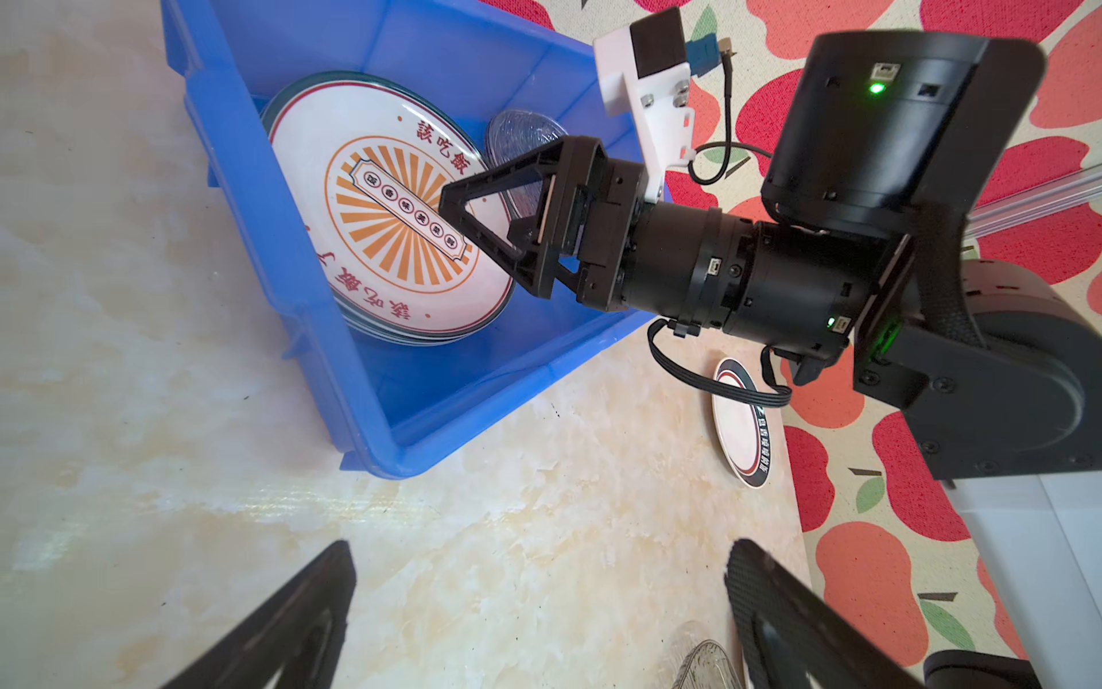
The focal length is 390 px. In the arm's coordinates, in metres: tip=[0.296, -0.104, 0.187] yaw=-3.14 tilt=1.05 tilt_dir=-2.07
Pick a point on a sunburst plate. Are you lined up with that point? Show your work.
Sunburst plate: pixel (382, 239)
Where the gripper would land, going straight down: (336, 533)
Offset right in the image ≈ -0.010 m, after correcting for the viewing angle (in raw pixels, the point is right of the landing spot)
Offset up in the image ≈ 0.167 m
Image right, in the arm's axes = (cos(yaw), sin(yaw)) = (cos(-3.14), sin(-3.14)) = (-1.000, -0.002)
Image up, in the arm's axes = (-sin(yaw), cos(yaw)) = (0.002, -1.000)
Move = offset right × image right + offset up × image up = -0.010 × (-1.000, -0.002) + 0.167 × (0.002, -1.000) = (0.010, -0.167) m
Goal = tip + move = (0.296, -0.104) + (0.010, -0.167) = (0.306, -0.271) m
Distance to move = √(0.010² + (-0.167)²) = 0.167 m
Lined up (within 0.02 m)? 0.167 ≥ 0.02, so no
